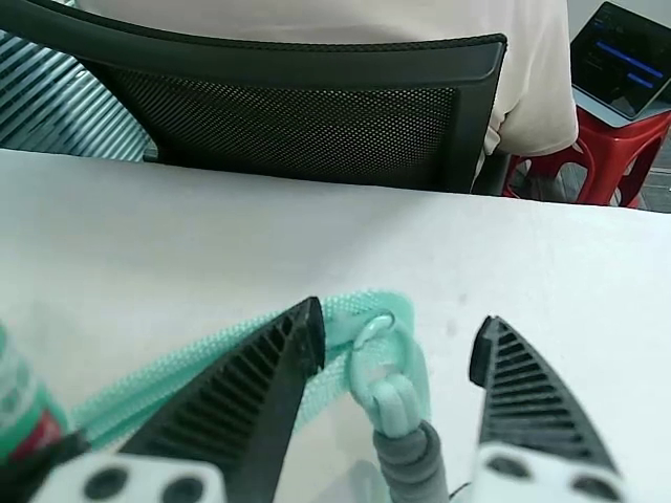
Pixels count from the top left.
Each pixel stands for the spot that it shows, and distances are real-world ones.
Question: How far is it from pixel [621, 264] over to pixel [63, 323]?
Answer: Around 343 mm, point to point.

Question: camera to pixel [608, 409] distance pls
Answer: Roughly 258 mm.

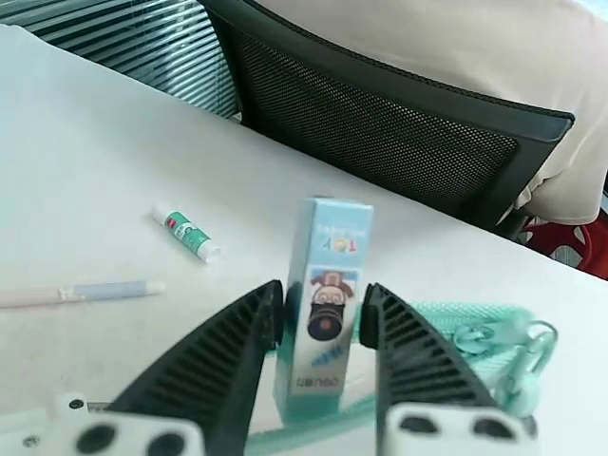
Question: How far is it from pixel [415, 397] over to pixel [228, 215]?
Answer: Around 365 mm, point to point.

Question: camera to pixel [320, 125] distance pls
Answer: Roughly 476 mm.

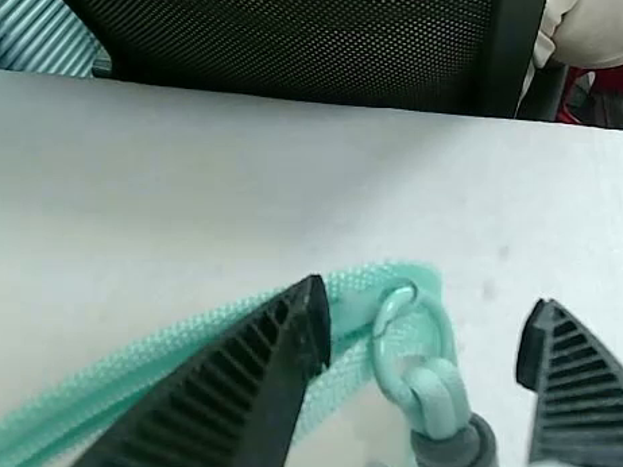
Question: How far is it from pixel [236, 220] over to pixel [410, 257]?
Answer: Around 89 mm, point to point.

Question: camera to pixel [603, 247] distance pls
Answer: Roughly 292 mm.

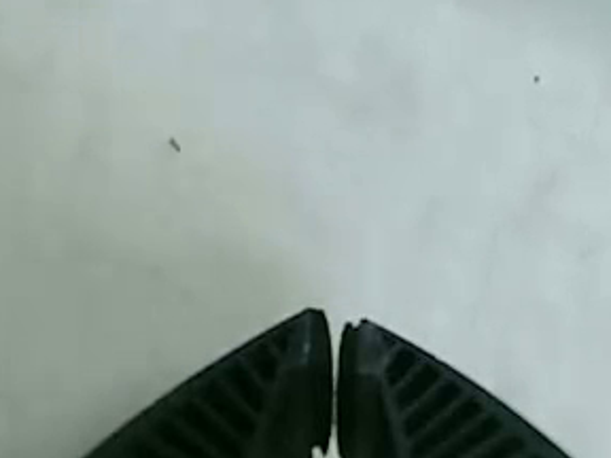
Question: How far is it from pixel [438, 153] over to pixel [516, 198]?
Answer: Around 17 mm, point to point.

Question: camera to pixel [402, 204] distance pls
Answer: Roughly 170 mm.

